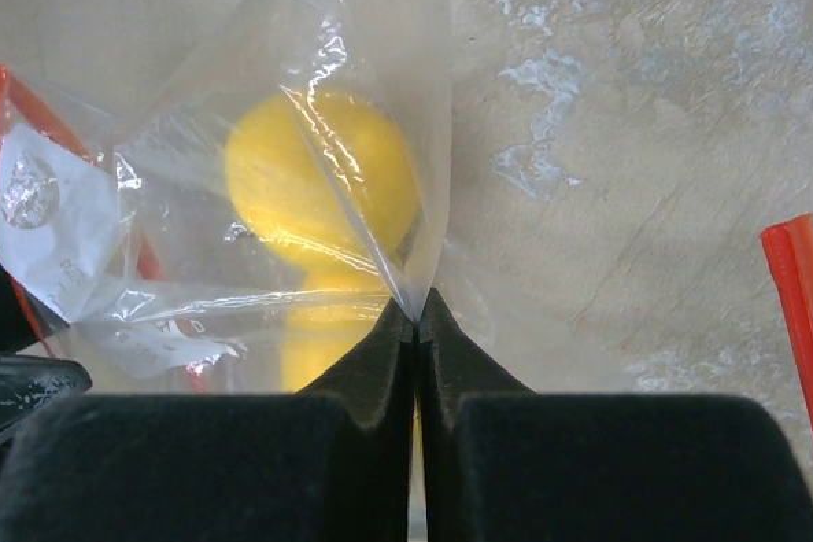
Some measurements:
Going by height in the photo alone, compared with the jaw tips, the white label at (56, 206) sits higher.
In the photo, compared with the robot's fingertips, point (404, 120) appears higher.
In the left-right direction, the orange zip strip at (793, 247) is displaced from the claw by 3.4 in right.
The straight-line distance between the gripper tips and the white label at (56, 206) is 5.4 in.
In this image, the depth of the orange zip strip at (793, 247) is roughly 4.9 in.
